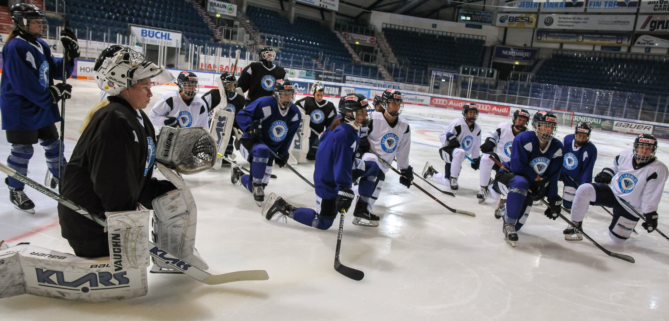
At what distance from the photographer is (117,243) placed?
1841 millimetres

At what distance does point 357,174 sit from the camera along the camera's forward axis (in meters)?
3.73

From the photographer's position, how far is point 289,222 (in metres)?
3.65

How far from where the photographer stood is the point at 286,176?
17.6 ft

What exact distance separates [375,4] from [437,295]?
1080 inches

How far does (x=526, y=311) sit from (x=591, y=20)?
26.9 m

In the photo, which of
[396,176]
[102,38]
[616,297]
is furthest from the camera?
[102,38]

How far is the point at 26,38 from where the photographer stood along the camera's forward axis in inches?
128

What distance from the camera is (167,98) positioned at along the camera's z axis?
4578 mm

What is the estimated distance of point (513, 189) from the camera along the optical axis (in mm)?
3676

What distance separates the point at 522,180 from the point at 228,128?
3046mm

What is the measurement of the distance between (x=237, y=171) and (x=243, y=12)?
802 inches

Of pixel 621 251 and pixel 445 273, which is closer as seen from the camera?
pixel 445 273

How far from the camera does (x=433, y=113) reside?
1672 cm

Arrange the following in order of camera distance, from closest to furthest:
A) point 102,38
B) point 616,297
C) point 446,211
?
point 616,297 < point 446,211 < point 102,38

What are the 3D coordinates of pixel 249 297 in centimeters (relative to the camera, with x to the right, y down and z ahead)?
(-43, 70, 232)

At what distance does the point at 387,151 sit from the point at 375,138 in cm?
18

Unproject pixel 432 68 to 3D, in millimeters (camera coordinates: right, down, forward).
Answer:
(5582, -5251, 25859)

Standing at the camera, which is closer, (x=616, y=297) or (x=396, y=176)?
(x=616, y=297)

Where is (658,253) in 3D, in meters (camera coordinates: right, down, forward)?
(2.76, 0.79, 3.87)

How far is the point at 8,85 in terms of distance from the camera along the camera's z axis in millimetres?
3238

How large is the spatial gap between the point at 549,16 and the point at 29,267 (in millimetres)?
28890

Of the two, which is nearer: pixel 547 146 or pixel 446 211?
pixel 547 146
